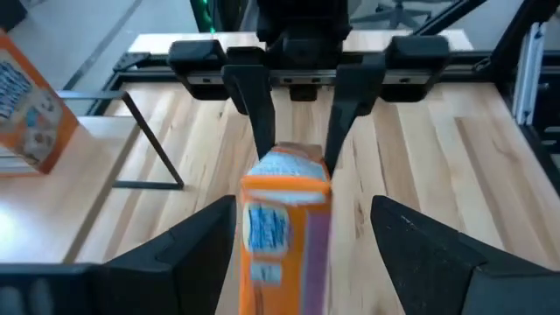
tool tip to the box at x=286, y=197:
0.010 m
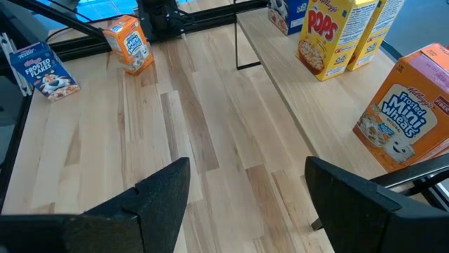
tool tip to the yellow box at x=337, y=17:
0.255 m
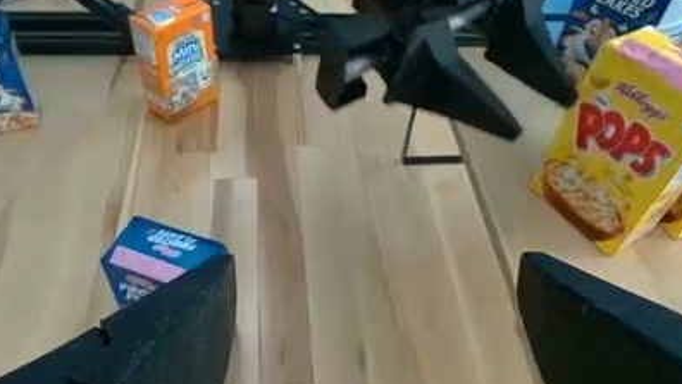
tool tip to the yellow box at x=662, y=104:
0.258 m
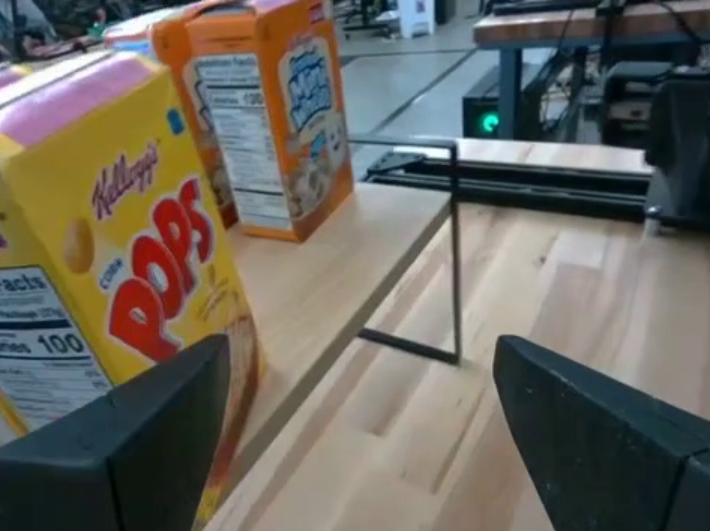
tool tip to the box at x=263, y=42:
0.169 m
